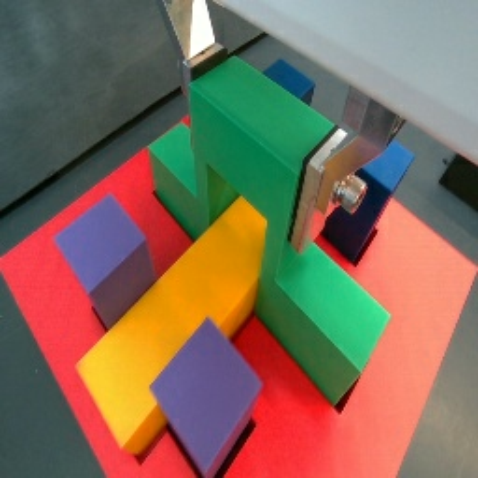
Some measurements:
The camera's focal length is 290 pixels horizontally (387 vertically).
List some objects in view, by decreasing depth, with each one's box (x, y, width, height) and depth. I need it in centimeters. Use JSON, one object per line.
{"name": "blue block", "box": [263, 60, 53, 45], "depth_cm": 19.4}
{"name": "red board", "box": [0, 151, 476, 327], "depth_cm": 19.3}
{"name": "blue block", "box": [321, 142, 94, 123], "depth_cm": 18.7}
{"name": "yellow block", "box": [77, 198, 188, 256], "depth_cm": 15.4}
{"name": "purple block", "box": [56, 196, 99, 133], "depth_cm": 12.7}
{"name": "purple block", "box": [151, 319, 110, 159], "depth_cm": 10.2}

